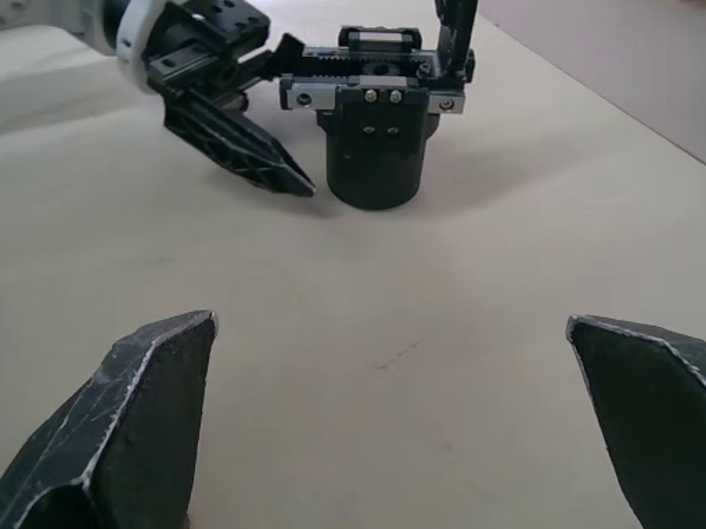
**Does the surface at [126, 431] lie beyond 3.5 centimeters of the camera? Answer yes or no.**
Yes

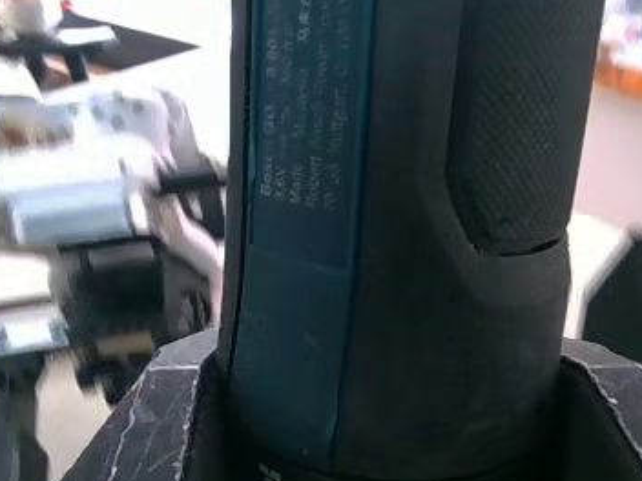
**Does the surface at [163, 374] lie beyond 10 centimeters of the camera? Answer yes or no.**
No

